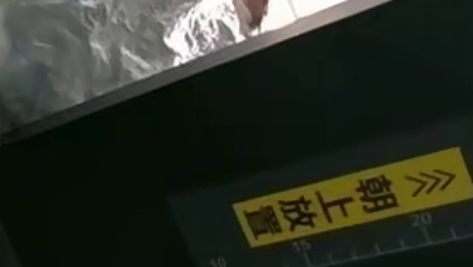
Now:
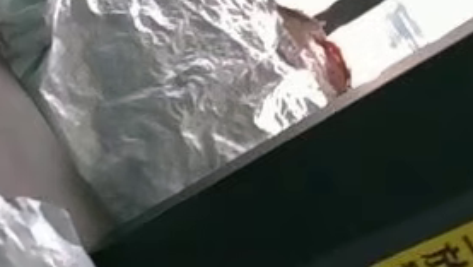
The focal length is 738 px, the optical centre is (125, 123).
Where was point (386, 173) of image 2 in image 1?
[261, 125]
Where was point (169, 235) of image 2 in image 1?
[59, 148]
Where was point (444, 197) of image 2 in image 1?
[307, 155]
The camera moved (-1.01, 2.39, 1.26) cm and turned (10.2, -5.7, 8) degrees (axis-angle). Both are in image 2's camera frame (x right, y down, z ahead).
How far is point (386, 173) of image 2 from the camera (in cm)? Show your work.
Match in image 1: (261, 125)
Lens distortion: small
With the camera's turn undone = (261, 125) rotated by (-10.2, 5.7, -8) degrees = (349, 234)
Shift in y = 234 - 173 = 61 px
Pixels from centre = 234 - 123 = 111 px
Depth = (focal length · move down - pixels from centre · move ahead) / shift = (738 · 2.39 - 111 · 1.26) / 61 = (1763.82 - 139.86) / 61 = 1623.96 / 61 = 26.6 cm
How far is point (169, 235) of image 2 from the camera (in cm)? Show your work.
Match in image 1: (59, 148)
Lens distortion: small
With the camera's turn undone = (59, 148) rotated by (-10.2, 5.7, -8) degrees = (145, 285)
Shift in y = 285 - 235 = 50 px
Pixels from centre = 285 - 123 = 162 px
Depth = (focal length · move down - pixels from centre · move ahead) / shift = (738 · 2.39 - 162 · 1.26) / 50 = (1763.82 - 204.12) / 50 = 1559.7 / 50 = 31.2 cm
